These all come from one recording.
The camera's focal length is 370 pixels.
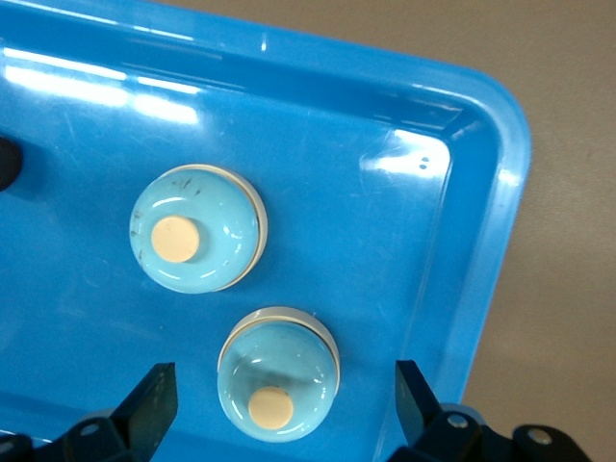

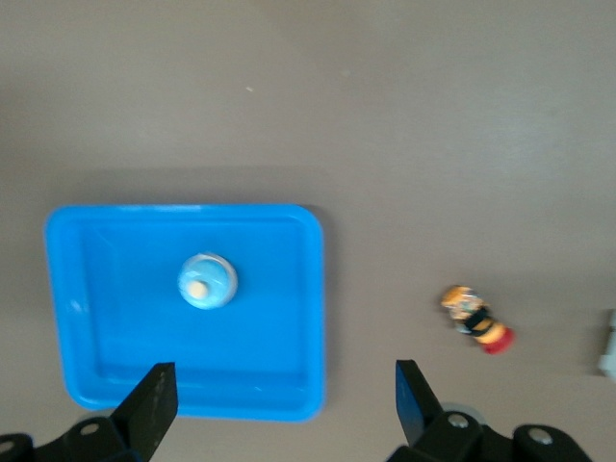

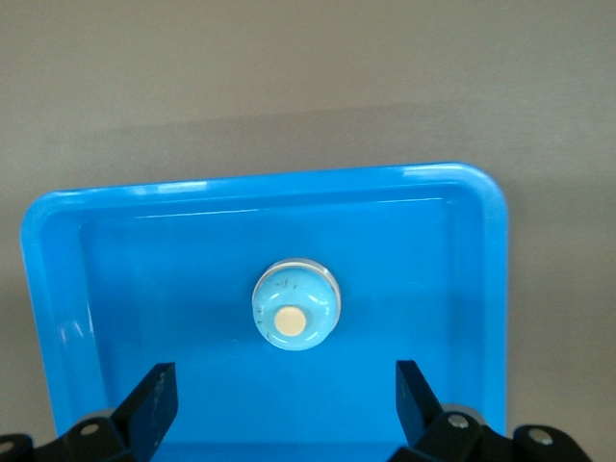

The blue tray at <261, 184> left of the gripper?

Yes

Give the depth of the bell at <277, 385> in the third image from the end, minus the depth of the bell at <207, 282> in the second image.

-25.5 cm

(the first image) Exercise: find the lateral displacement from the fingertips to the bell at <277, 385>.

Left 0.4 cm

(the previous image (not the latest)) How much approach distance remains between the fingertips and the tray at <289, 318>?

28.4 cm

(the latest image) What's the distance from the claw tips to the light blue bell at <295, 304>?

7.7 cm

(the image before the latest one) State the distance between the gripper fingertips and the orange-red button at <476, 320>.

30.9 cm

